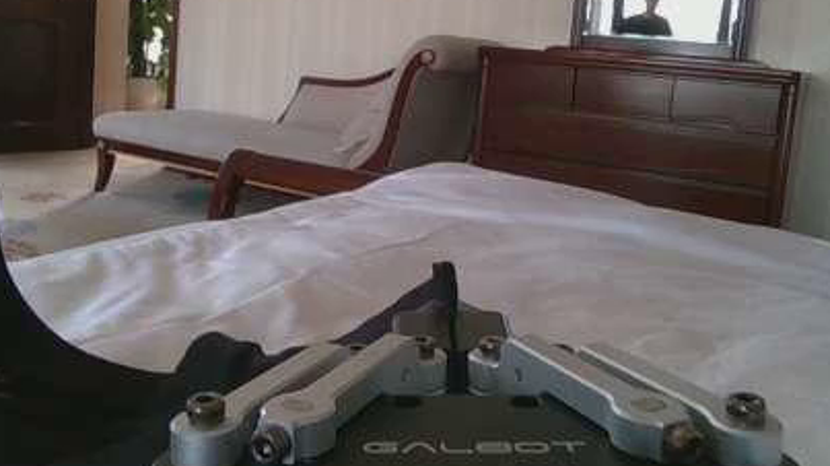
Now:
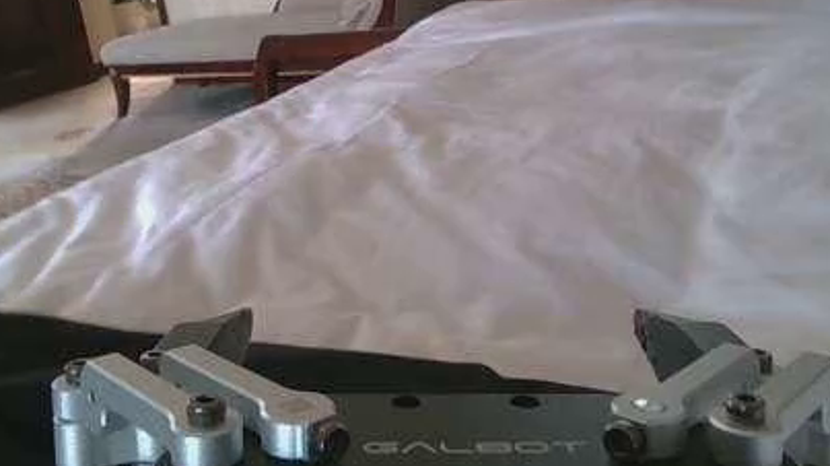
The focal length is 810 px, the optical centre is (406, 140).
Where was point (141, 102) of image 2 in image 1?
[123, 179]
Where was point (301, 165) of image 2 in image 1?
[140, 341]
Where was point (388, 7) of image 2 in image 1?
[386, 145]
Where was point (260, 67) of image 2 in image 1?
[222, 180]
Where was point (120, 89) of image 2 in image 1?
[103, 163]
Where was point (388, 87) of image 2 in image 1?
[311, 250]
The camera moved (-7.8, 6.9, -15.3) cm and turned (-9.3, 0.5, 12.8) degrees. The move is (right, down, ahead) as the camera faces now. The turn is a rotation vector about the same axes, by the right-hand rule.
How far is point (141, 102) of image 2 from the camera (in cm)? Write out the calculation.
Same point in image 1: (123, 179)
Lens distortion: small
Corrected for the turn = (123, 179) rotated by (9.3, -0.5, -12.8) degrees = (116, 111)
Parallax in x = 116 - 141 = -25 px
Pixels from centre = 116 - 406 = -290 px
Depth = (focal length * move right - pixels from centre * move ahead) / parallax = (810 * (-7.8) - (-290) * (-15.3)) / (-25) = (-6318 - 4437) / (-25) = -10755 / (-25) = 430.2 cm
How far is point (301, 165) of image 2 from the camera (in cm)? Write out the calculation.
Same point in image 1: (140, 341)
Lens distortion: small
Corrected for the turn = (140, 341) rotated by (9.3, -0.5, -12.8) degrees = (176, 260)
Parallax in x = 176 - 301 = -125 px
Pixels from centre = 176 - 406 = -230 px
Depth = (focal length * move right - pixels from centre * move ahead) / parallax = (810 * (-7.8) - (-230) * (-15.3)) / (-125) = (-6318 - 3519) / (-125) = -9837 / (-125) = 78.7 cm
